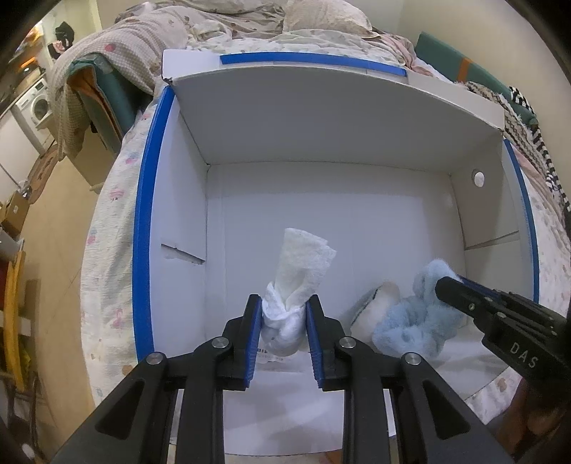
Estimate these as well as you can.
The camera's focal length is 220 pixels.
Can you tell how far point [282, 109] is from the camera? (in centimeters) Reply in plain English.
About 15.1 cm.

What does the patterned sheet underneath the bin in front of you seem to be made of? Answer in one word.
Fabric

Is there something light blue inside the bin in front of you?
Yes, there is a light blue item inside the bin.

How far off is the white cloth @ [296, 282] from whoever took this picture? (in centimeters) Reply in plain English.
The depth is 11.2 cm.

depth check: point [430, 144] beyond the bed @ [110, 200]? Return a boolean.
False

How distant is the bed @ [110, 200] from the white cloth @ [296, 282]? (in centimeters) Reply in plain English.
It's about 28.5 cm.

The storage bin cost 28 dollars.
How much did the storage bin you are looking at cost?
28 dollars

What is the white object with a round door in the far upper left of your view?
It looks like a front-loading washing machine.

